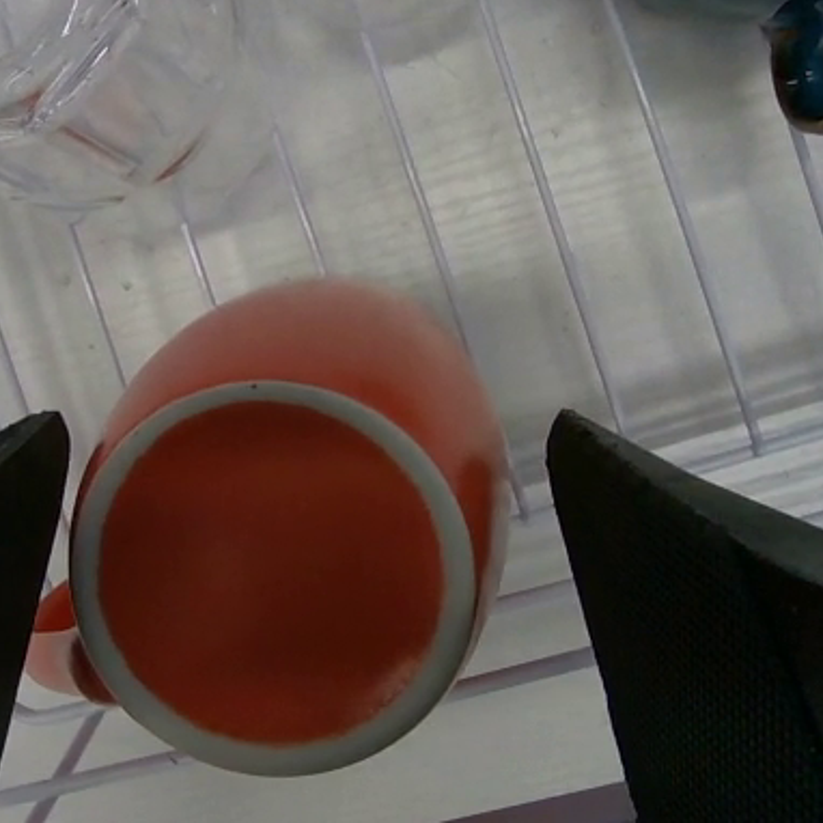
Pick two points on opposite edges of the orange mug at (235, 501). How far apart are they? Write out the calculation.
True size ≈ 5.9 cm
Endpoints: (97, 446), (491, 604)
Apparent size = √((491 − 97)² + (604 − 446)²) = 424 px
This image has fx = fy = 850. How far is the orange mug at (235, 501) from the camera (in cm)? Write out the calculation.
Depth = focal length × true size ÷ apparent size = 850 × 5.9 ÷ 424 = 11.8 cm
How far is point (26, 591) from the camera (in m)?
0.128
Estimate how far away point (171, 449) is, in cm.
11.6
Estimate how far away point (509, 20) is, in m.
0.229
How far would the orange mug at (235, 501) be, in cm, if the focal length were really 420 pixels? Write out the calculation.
Depth = focal length × true size ÷ apparent size = 420 × 5.9 ÷ 424 = 5.8 cm
